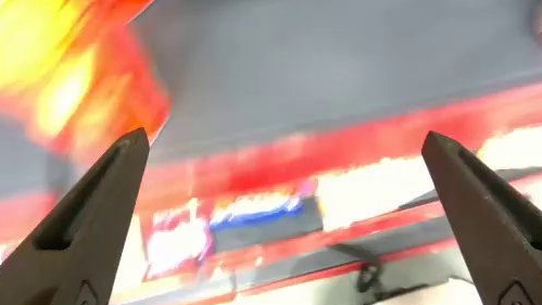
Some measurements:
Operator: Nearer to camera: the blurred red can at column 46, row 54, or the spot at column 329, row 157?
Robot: the blurred red can at column 46, row 54
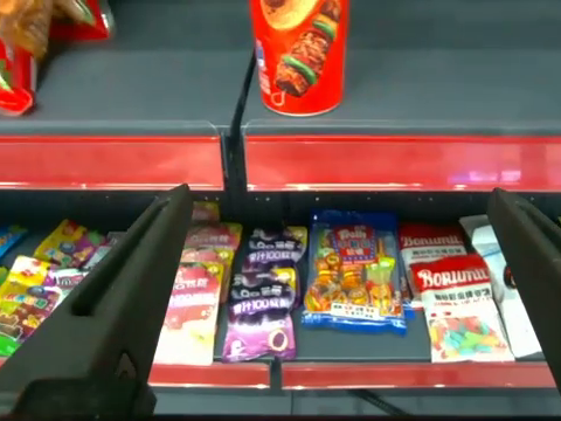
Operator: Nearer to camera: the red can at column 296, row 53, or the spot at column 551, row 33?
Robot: the red can at column 296, row 53
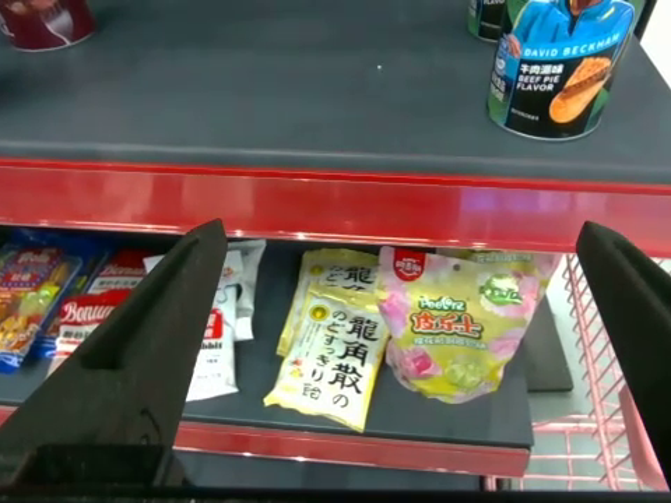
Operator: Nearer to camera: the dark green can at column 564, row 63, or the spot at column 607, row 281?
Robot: the spot at column 607, row 281
